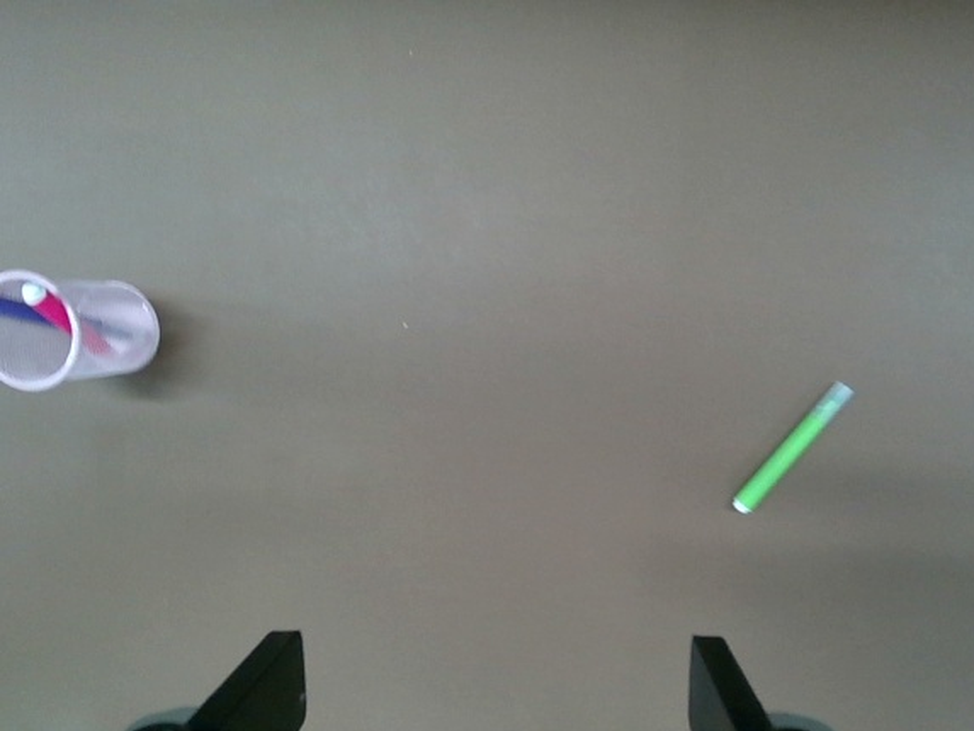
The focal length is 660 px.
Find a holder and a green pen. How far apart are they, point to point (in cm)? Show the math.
Holder: pixel (70, 332), depth ≈ 52.2 cm
Green pen: pixel (792, 449), depth ≈ 53.4 cm
Offset across the image ≈ 58.9 cm
Depth offset = 53.4 - 52.2 = 1.2 cm
Distance = sqrt(offset across the image^2 + depth offset^2) = sqrt(58.9^2 + 1.2^2) = 58.9 cm
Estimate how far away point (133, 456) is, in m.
0.620
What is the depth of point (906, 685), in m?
0.563
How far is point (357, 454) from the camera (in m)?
0.592
